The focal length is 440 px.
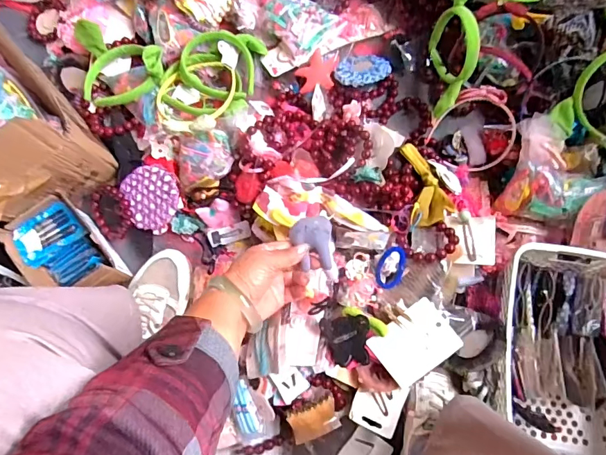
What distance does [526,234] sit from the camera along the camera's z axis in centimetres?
67.7

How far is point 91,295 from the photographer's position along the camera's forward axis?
486 millimetres

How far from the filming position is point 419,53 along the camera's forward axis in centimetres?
78.5

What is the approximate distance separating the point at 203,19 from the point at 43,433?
0.651 meters

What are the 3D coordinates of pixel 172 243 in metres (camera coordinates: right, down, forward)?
(-0.211, 0.026, 0.708)

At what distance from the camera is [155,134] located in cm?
70.2

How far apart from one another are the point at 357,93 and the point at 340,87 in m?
0.031

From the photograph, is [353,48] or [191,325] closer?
[191,325]

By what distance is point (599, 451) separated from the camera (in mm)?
636

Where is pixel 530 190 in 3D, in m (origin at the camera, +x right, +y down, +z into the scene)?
(0.339, -0.055, 0.654)

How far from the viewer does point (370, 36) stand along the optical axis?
0.788 metres

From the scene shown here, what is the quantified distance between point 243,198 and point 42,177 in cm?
26.6

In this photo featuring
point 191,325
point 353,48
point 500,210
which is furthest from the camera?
point 353,48

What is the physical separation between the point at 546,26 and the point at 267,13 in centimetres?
44.1

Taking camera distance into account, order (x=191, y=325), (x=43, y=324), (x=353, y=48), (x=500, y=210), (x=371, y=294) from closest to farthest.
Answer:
(x=43, y=324), (x=191, y=325), (x=371, y=294), (x=500, y=210), (x=353, y=48)

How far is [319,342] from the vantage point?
593 millimetres

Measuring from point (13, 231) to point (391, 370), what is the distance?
0.545m

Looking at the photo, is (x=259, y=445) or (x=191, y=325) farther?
(x=259, y=445)

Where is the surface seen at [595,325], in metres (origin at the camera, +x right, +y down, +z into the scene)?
(0.424, 0.142, 0.635)

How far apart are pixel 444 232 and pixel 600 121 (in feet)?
1.046

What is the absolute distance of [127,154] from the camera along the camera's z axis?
2.285 feet

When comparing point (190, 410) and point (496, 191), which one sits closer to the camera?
point (190, 410)

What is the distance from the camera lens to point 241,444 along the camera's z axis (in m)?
0.633
